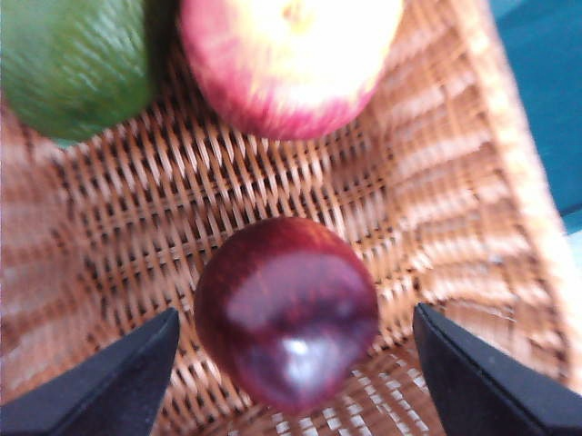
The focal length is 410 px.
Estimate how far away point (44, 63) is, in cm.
12.6
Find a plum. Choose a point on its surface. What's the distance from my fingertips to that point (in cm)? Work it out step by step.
Where the fingertips would meet: pixel (301, 317), depth ≈ 12.3 cm
Plum: pixel (286, 312), depth ≈ 12.0 cm
Forward = object depth − fingertip depth = 12.0 − 12.3 = -0.3 cm
Right of the fingertips ≈ -0.4 cm
Down from the fingertips ≈ -0.2 cm
Total distance = √(forward² + right² + down²) = √((-0.3)² + (-0.4)² + (-0.2)²) = 0.5 cm
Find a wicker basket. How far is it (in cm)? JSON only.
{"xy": [436, 173], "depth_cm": 16.4}
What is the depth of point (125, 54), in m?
0.132
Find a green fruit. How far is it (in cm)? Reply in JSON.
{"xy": [74, 64], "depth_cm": 12.7}
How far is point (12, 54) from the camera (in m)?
0.122
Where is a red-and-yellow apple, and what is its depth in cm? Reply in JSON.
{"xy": [286, 59], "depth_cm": 12.0}
